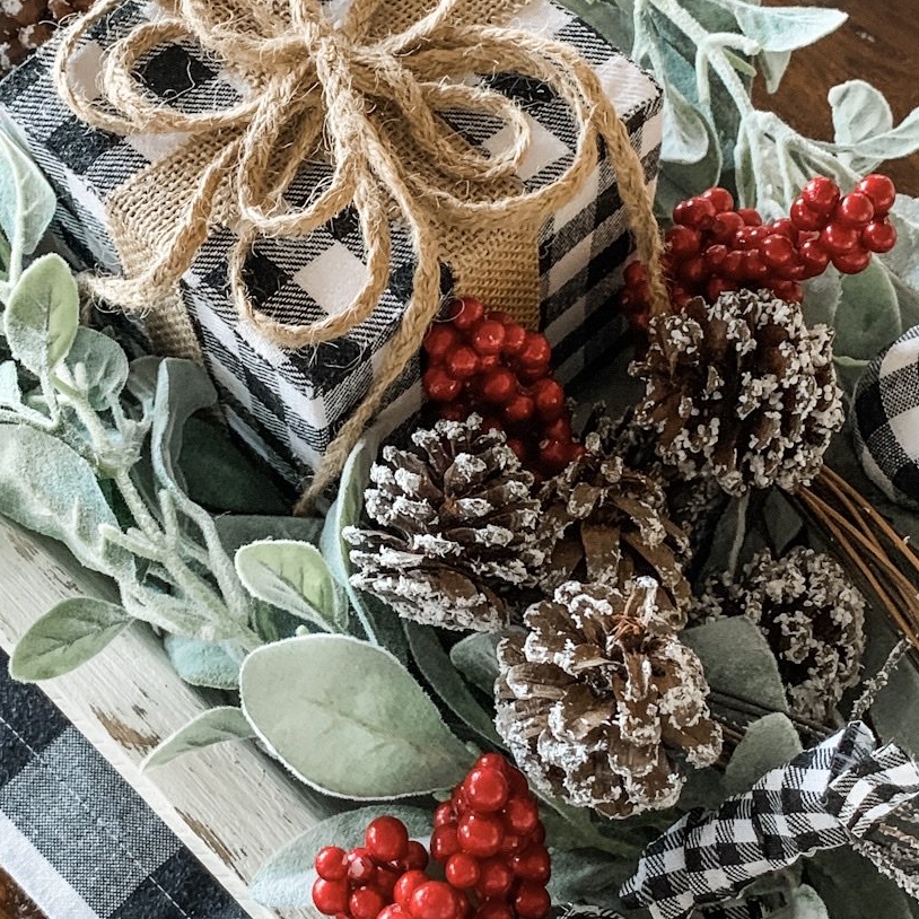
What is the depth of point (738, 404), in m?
0.39
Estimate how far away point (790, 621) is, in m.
0.40
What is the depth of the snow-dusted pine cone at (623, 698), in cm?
34.9
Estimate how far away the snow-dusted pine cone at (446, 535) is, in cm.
37.3
